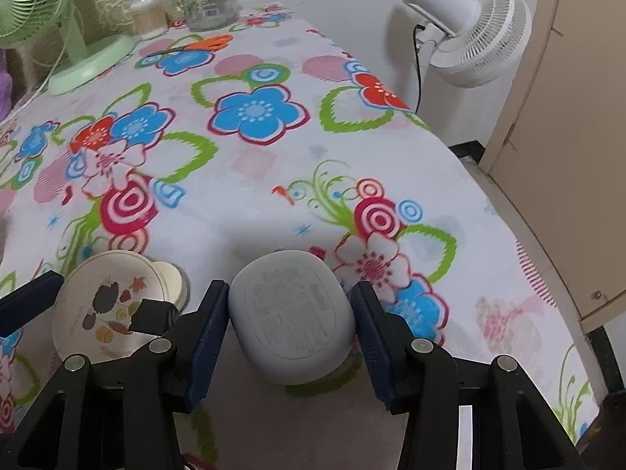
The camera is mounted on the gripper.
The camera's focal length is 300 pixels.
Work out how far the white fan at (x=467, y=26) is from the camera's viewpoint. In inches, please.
16.6 inches
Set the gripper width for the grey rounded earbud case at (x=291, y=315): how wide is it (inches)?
1.7 inches
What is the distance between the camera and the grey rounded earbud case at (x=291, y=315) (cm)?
10.1 centimetres
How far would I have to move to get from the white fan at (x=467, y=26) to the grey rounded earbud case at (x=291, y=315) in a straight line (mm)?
620 millimetres
